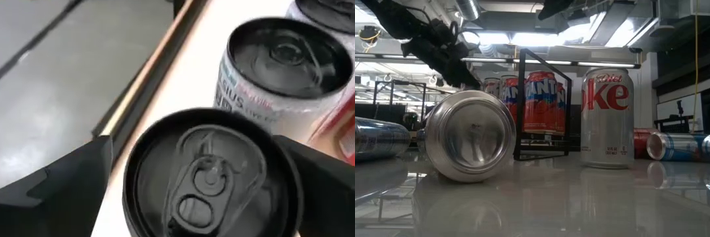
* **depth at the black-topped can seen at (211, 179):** 0.083 m
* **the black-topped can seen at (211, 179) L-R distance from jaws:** right: 0.005 m
